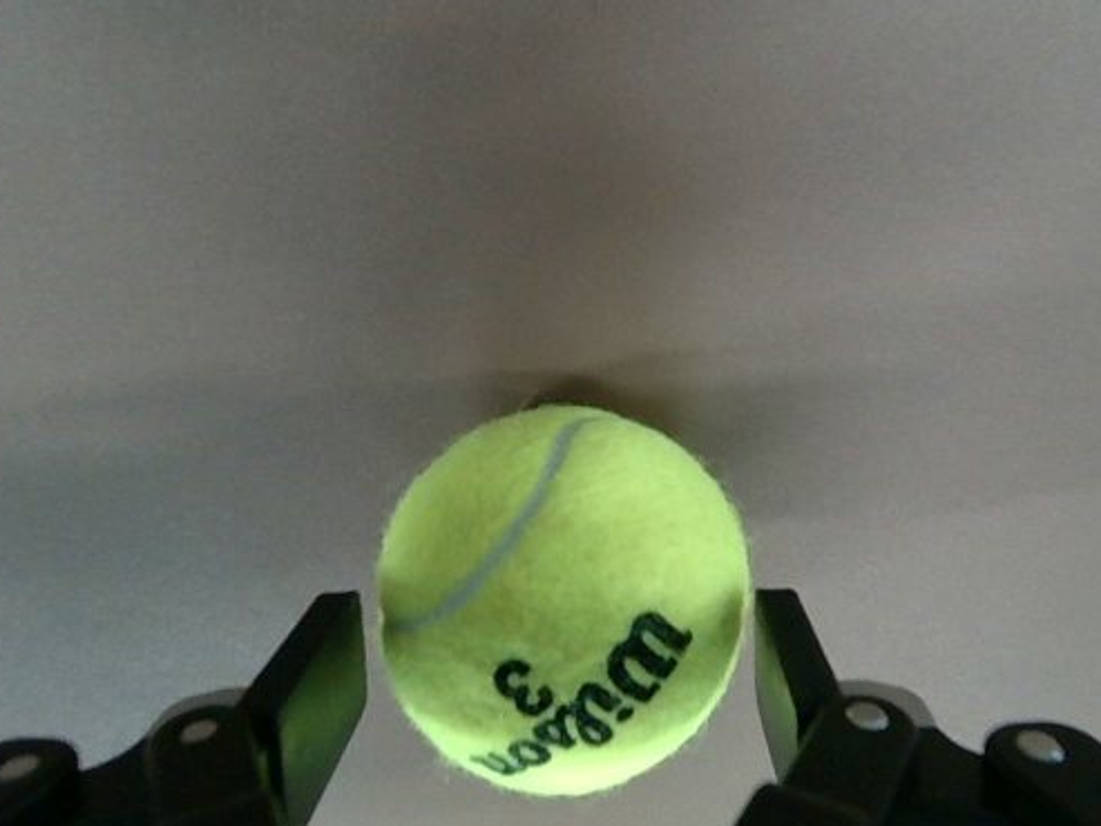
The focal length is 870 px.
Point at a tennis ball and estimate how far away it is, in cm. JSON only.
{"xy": [561, 572], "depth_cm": 13.1}
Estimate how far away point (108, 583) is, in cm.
20.5
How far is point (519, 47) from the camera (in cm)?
14.5
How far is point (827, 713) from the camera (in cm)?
11.3
